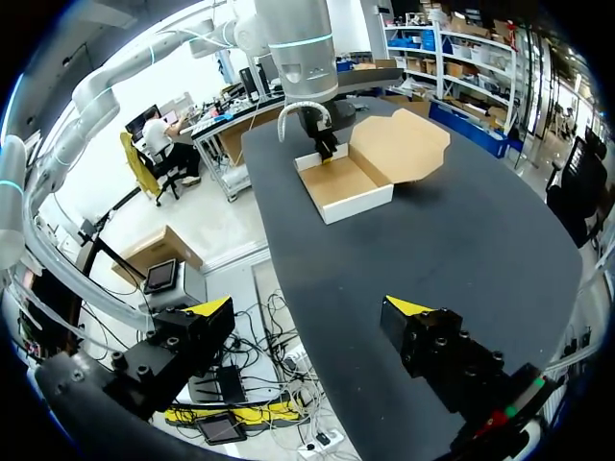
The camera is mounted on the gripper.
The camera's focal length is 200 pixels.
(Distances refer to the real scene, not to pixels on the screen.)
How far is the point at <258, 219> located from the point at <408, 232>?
133.6 centimetres
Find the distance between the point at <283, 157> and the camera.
55.5 centimetres
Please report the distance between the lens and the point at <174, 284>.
87.6 centimetres
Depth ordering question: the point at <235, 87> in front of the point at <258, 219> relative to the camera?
no
